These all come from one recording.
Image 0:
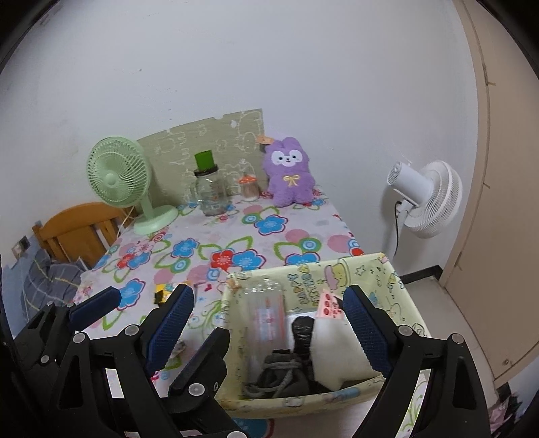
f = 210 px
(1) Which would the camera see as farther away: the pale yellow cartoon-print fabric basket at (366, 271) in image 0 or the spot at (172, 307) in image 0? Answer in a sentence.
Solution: The farther one is the pale yellow cartoon-print fabric basket at (366, 271) in image 0.
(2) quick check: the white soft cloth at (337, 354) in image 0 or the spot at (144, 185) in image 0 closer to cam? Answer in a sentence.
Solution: The white soft cloth at (337, 354) in image 0 sits closer.
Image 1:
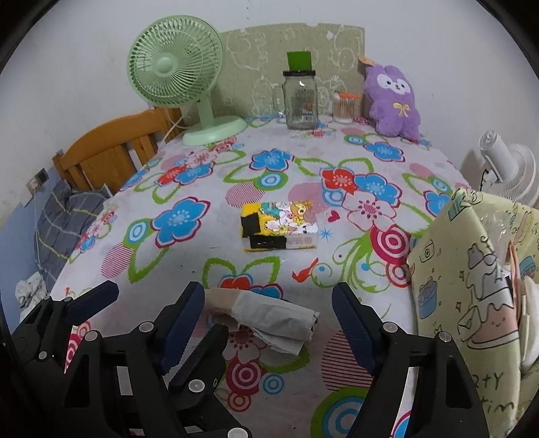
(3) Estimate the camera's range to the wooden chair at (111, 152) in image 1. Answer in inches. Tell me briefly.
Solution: Close to 24.7 inches.
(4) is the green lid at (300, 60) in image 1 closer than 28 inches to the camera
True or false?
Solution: True
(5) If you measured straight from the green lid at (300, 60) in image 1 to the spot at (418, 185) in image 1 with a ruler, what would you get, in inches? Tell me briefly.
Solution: Just about 13.0 inches.
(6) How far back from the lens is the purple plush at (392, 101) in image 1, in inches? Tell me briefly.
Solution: Around 13.2 inches.
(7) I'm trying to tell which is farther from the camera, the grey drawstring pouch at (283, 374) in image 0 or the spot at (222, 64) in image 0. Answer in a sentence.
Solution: The spot at (222, 64) in image 0 is more distant.
